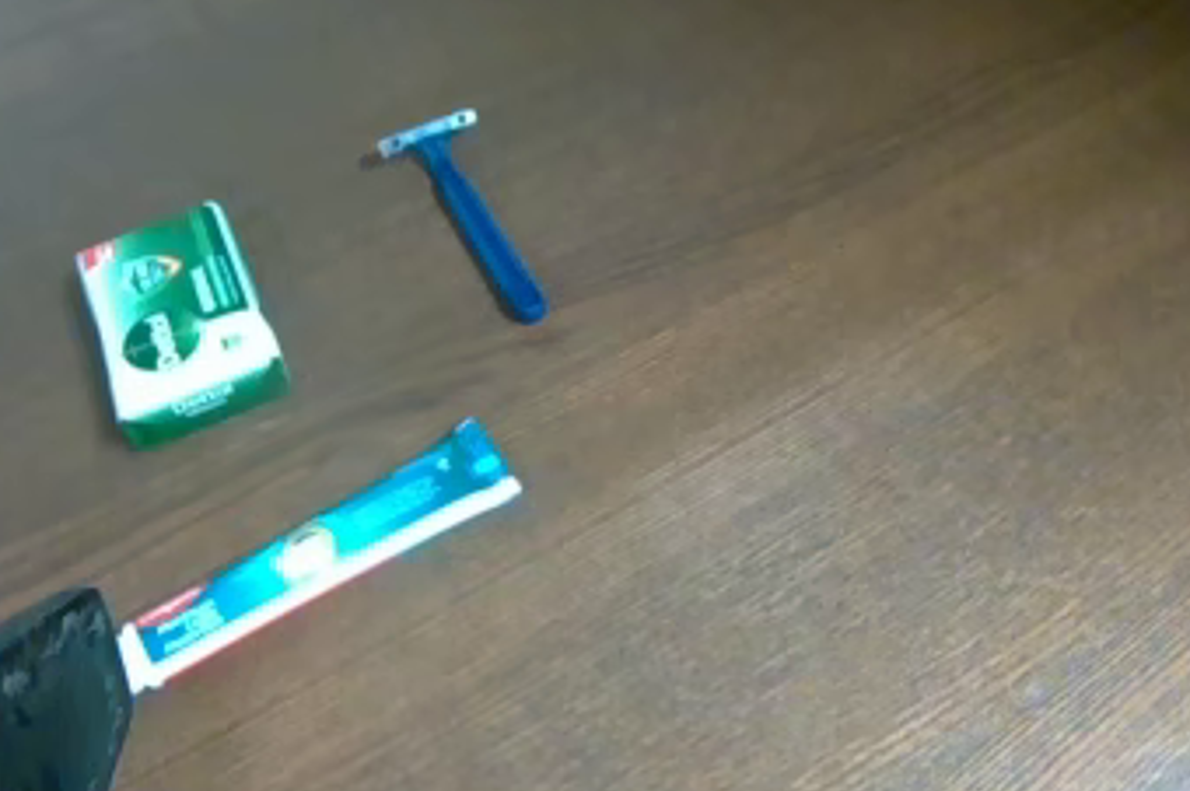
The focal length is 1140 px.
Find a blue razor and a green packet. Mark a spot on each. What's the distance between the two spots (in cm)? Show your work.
Blue razor: pixel (421, 138), depth ≈ 49.9 cm
Green packet: pixel (190, 348), depth ≈ 40.2 cm
Gap across the image ≈ 10.3 cm
Depth gap = 49.9 - 40.2 = 9.7 cm
Distance = √(gap across the image² + depth gap²) = √(10.3² + 9.7²) = 14.1 cm
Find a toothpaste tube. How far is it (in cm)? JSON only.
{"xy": [453, 484], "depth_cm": 38.4}
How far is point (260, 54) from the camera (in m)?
0.554
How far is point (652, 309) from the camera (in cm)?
44.4
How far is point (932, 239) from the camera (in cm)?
46.6
